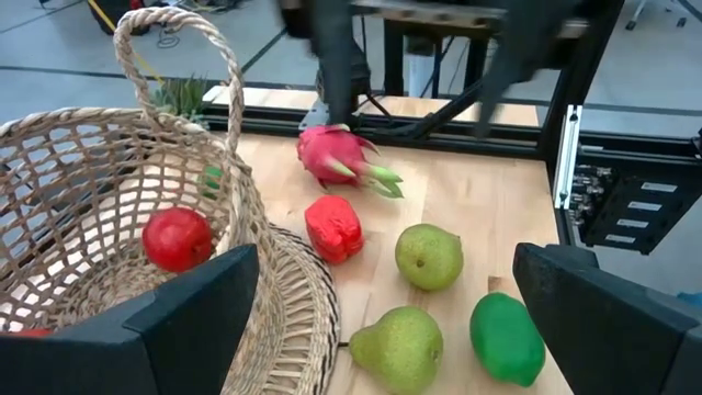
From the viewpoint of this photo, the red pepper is 17.6 inches away.
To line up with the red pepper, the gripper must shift left.
